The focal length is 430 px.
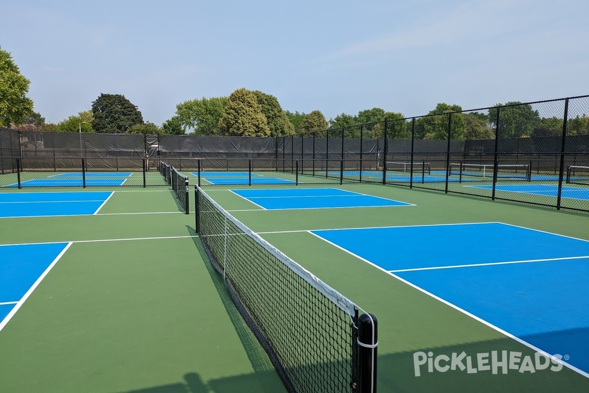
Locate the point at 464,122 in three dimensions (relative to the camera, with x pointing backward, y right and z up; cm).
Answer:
(-5512, 2175, 947)

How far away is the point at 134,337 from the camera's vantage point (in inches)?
149

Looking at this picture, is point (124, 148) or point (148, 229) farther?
point (124, 148)

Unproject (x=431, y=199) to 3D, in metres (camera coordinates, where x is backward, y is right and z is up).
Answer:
(-14.20, 4.53, -0.11)

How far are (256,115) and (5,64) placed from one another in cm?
2727

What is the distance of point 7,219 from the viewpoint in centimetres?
977

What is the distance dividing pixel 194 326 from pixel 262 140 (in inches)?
1101

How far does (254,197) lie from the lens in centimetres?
1470

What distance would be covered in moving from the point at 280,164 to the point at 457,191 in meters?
16.8

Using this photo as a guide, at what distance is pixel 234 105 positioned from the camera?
5306cm

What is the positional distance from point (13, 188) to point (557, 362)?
19033 mm

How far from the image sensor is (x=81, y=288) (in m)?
5.06

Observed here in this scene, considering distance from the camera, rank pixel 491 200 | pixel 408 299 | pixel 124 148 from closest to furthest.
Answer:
pixel 408 299 < pixel 491 200 < pixel 124 148

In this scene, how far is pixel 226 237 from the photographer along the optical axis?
17.8 feet

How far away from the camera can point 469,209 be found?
11.9 m

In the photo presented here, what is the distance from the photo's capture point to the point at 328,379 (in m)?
3.07

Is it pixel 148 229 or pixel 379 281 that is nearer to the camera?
pixel 379 281

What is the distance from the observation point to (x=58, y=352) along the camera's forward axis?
11.5 feet

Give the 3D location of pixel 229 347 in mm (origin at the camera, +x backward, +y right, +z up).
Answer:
(-3629, -549, -1274)

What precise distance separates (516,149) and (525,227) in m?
25.0

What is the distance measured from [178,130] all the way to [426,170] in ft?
169

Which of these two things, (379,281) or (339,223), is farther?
(339,223)

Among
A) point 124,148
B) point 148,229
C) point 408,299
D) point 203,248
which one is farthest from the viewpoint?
point 124,148
